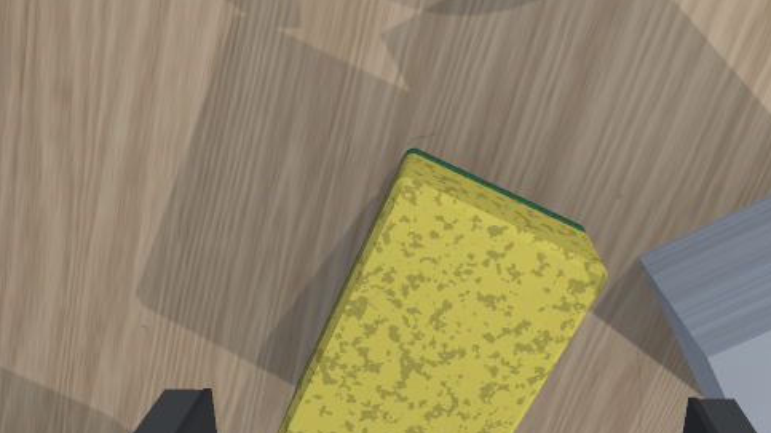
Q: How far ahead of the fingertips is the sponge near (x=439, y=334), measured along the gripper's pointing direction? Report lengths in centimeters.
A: 3.8
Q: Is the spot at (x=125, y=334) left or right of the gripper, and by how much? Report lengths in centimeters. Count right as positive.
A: -10.8
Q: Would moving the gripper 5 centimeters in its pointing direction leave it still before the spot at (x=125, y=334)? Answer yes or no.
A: yes
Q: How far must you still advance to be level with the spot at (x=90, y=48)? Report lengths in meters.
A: 0.074
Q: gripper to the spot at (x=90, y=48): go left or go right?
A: left
